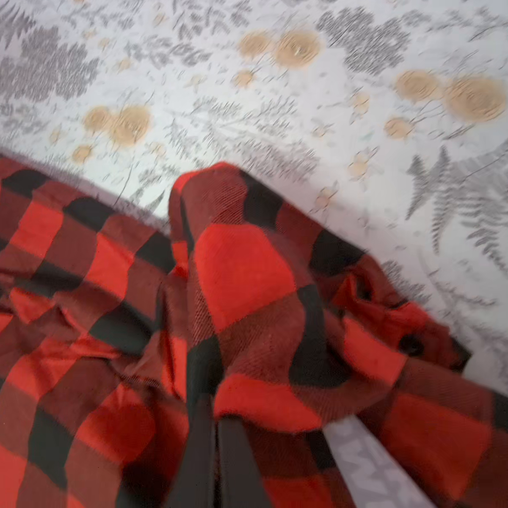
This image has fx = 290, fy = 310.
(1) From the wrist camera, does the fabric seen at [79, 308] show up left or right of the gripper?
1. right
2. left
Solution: 2
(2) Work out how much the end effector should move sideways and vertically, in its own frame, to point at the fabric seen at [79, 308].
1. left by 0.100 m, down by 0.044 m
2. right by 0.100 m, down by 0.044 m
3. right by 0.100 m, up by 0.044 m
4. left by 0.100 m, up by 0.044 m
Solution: 1
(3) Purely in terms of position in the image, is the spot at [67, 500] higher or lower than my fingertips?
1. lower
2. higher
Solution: 1
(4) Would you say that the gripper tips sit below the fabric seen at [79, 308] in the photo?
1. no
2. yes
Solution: 2
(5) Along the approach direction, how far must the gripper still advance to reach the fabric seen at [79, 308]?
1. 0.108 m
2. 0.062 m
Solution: 1
